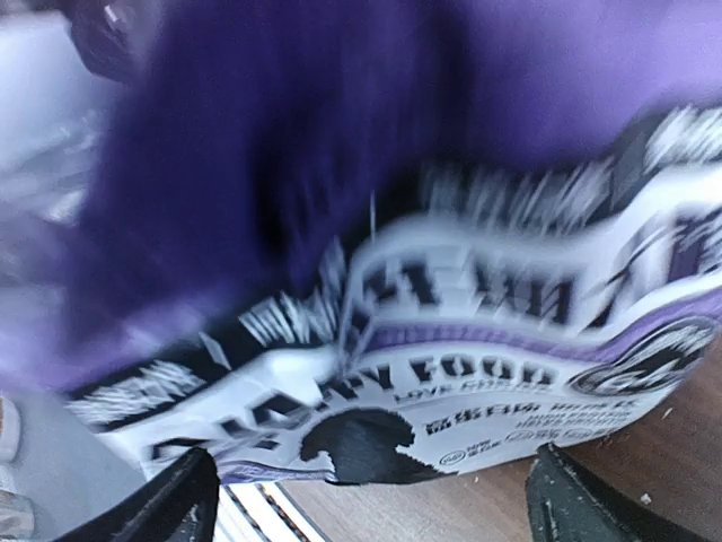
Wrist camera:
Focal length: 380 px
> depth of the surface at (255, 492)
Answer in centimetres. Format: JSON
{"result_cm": 29.1}
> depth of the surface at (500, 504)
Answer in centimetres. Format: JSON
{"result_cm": 23.4}
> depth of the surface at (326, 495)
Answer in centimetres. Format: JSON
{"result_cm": 27.5}
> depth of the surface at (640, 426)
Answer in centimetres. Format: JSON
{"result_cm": 22.3}
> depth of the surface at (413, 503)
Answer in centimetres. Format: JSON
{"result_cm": 25.4}
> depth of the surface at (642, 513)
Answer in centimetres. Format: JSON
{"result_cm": 5.1}
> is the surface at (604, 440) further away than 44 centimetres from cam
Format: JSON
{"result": false}
